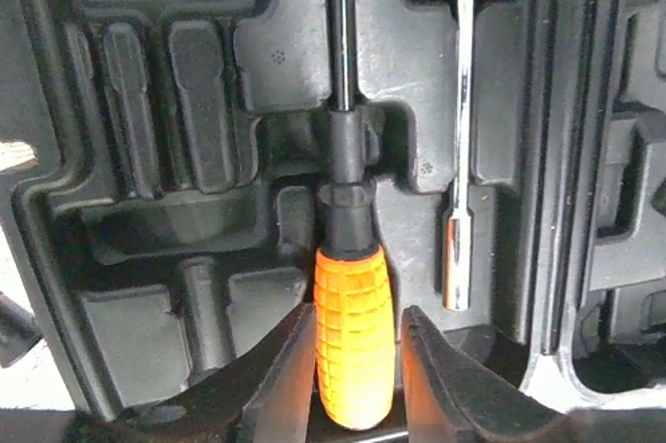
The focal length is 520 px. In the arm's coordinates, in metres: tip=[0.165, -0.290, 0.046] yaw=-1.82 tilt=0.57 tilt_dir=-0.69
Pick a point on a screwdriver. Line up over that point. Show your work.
Screwdriver: at (355, 345)
Where the gripper would land: (354, 315)
Error right in the image ≈ 0.001 m
Error up in the image ≈ -0.010 m
Image right, in the arm's axes = (cos(yaw), sin(yaw)) = (cos(-1.82), sin(-1.82)) = (-0.247, -0.969)
Image up, in the arm's axes = (-sin(yaw), cos(yaw)) = (0.969, -0.247)
Move = error right × image right + error up × image up = 0.001 × (-0.247, -0.969) + (-0.010) × (0.969, -0.247) = (-0.010, 0.002) m
Goal = tip + move = (0.165, -0.290) + (-0.010, 0.002) = (0.155, -0.288) m
Length of the move = √((-0.010)² + 0.002²) = 0.010 m
Lined up before moving (within 0.02 m)? 0.010 < 0.02, so yes
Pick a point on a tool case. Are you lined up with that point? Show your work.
Tool case: at (153, 54)
Where the gripper would land: (354, 315)
Error right in the image ≈ -0.047 m
Error up in the image ≈ 0.070 m
Image right, in the arm's axes = (cos(yaw), sin(yaw)) = (cos(-1.82), sin(-1.82)) = (-0.247, -0.969)
Image up, in the arm's axes = (-sin(yaw), cos(yaw)) = (0.969, -0.247)
Move = error right × image right + error up × image up = -0.047 × (-0.247, -0.969) + 0.070 × (0.969, -0.247) = (0.079, 0.028) m
Goal = tip + move = (0.165, -0.290) + (0.079, 0.028) = (0.244, -0.262) m
Length of the move = √(0.079² + 0.028²) = 0.084 m
Lined up (within 0.02 m)? 0.084 ≥ 0.02, so no
